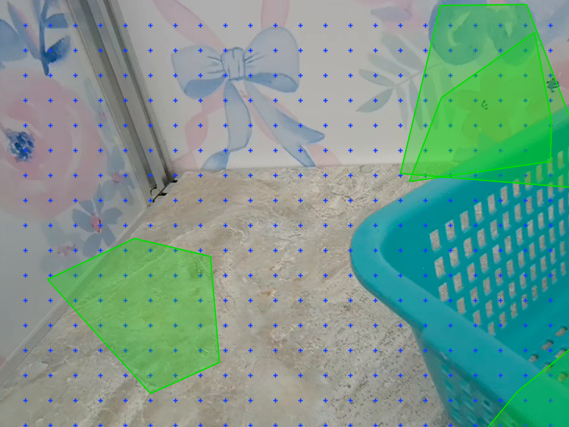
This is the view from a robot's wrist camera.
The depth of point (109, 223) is 516 mm.
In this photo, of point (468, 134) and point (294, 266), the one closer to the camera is point (294, 266).
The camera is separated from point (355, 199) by 419 mm.
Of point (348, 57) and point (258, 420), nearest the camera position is point (258, 420).
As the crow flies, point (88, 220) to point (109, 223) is 27 mm.
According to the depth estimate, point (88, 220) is 491 mm from the camera.
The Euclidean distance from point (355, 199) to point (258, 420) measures 228 mm.
